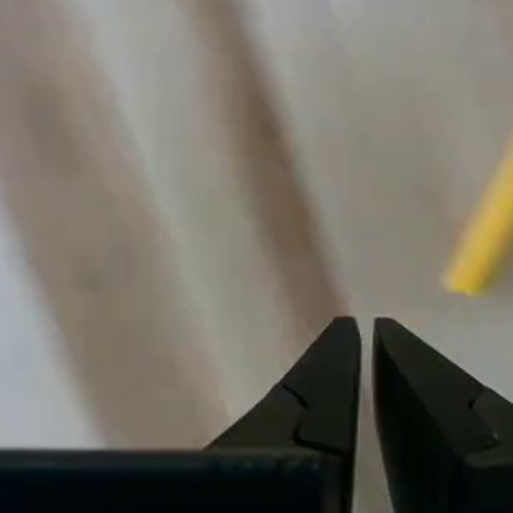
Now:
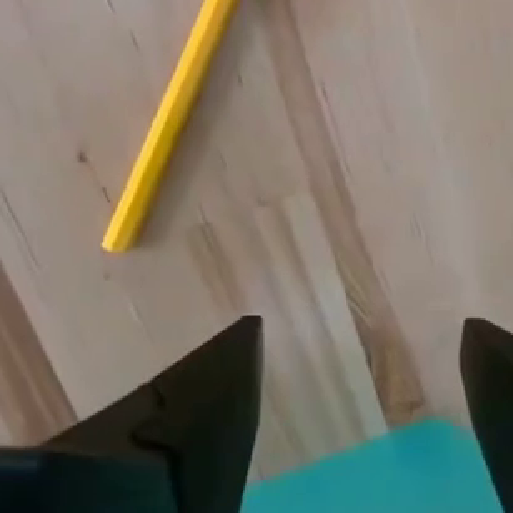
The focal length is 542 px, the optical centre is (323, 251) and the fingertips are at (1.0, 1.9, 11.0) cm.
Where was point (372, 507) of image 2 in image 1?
out of view
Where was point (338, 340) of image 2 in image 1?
out of view
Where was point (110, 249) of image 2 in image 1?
[453, 292]
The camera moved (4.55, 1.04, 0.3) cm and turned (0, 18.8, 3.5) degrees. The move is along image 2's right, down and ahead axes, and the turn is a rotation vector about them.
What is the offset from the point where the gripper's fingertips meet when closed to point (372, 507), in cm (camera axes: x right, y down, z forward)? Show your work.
Match in image 1: out of view, so can't triangulate
Depth ≈ 17.8 cm
Right of the camera = (x − centre x) × depth ÷ focal length = (372 − 323) × 17.8 ÷ 542 = 1.6 cm
Down from the camera = (y − centre y) × depth ÷ focal length = (507 − 251) × 17.8 ÷ 542 = 8.4 cm
Offset = (right, down, depth) − fingertips = (1.6, 8.4, 17.8) − (1.0, 1.9, 11.0) = (0.6, 6.5, 6.8) cm
Between the fingers? no
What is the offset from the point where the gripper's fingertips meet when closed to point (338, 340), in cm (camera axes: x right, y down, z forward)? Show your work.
Match in image 1: out of view, so can't triangulate
Depth ≈ 17.4 cm
Right of the camera = (x − centre x) × depth ÷ focal length = (338 − 323) × 17.4 ÷ 542 = 0.5 cm
Down from the camera = (y − centre y) × depth ÷ focal length = (340 − 251) × 17.4 ÷ 542 = 2.9 cm
Offset = (right, down, depth) − fingertips = (0.5, 2.9, 17.4) − (1.0, 1.9, 11.0) = (-0.5, 1.0, 6.4) cm
Between the fingers? no
